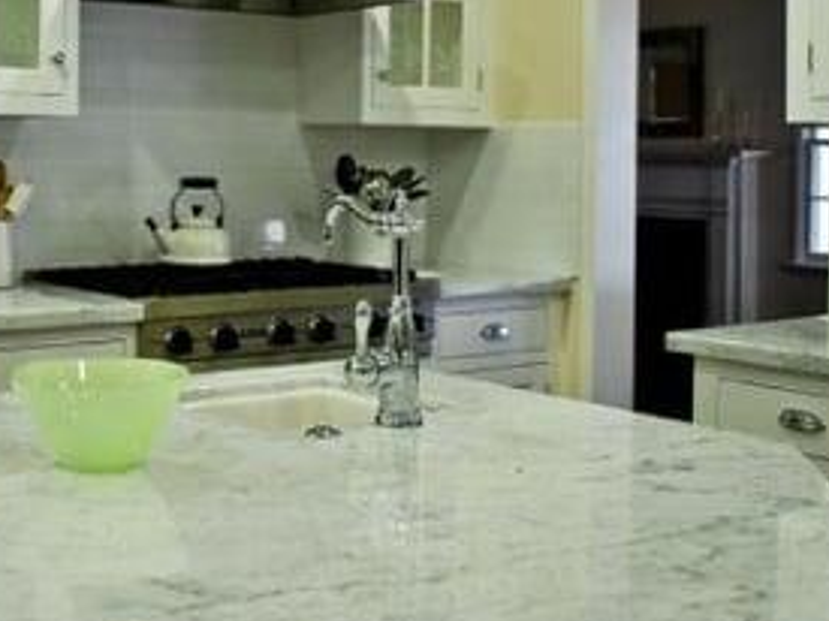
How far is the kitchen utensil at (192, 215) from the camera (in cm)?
404.7
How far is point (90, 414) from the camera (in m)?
1.64
